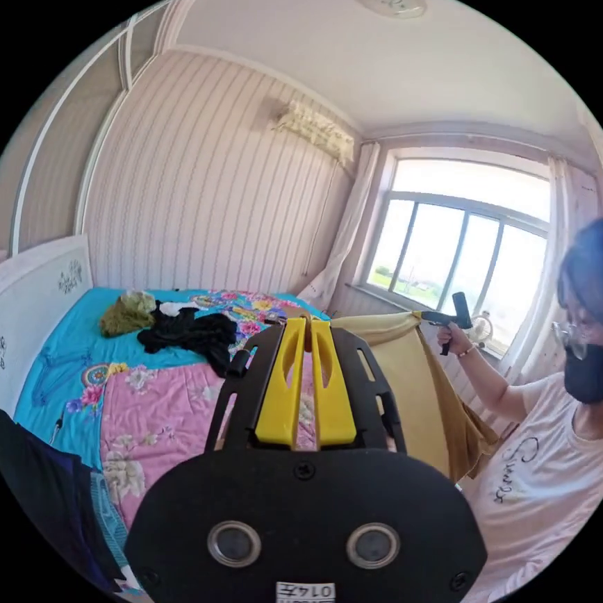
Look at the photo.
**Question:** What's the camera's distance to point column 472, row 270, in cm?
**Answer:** It's roughly 142.4 centimetres from the lens.

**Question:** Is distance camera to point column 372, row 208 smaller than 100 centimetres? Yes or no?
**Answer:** No

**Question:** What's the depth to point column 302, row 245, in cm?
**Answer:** It's roughly 228.3 centimetres from the lens.

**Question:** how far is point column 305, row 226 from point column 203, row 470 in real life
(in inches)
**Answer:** roughly 92.6 inches

